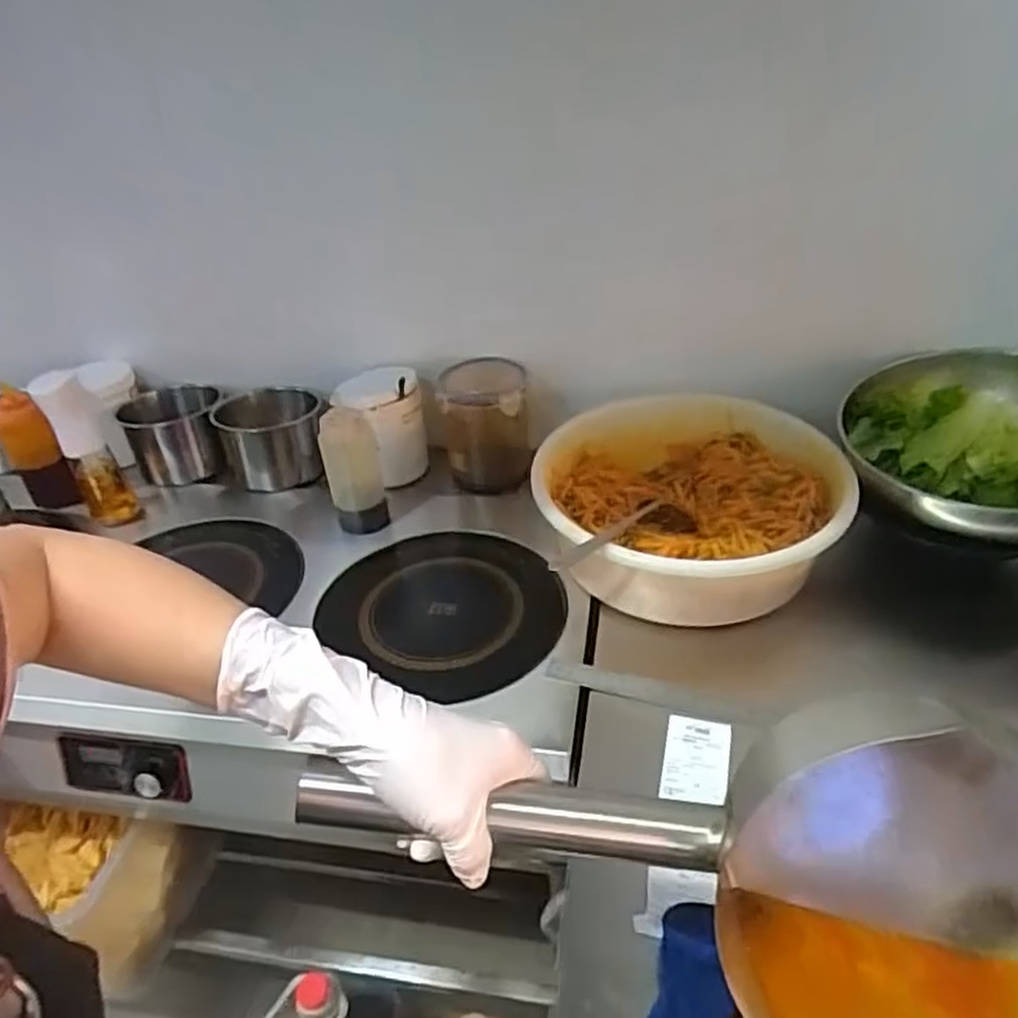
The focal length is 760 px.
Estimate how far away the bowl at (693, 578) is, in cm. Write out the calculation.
Endpoints: (533, 500), (860, 500)
Real size ≈ 38.8 cm
Apparent size = 860 − 533 = 327 px
Depth = focal length × real size / apparent size = 760 × 38.8 / 327 = 90.2 cm
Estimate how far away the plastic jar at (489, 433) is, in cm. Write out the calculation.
Endpoints: (483, 357), (483, 494)
Real size ≈ 19.0 cm
Apparent size = 494 − 357 = 137 px
Depth = focal length × real size / apparent size = 760 × 19.0 / 137 = 105.4 cm
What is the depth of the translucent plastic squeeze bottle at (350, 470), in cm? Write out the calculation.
Endpoints: (339, 407), (367, 534)
Real size ≈ 16.9 cm
Apparent size = √((367 − 339)² + (534 − 407)²) = 130 px
Depth = focal length × real size / apparent size = 760 × 16.9 / 130 = 98.8 cm
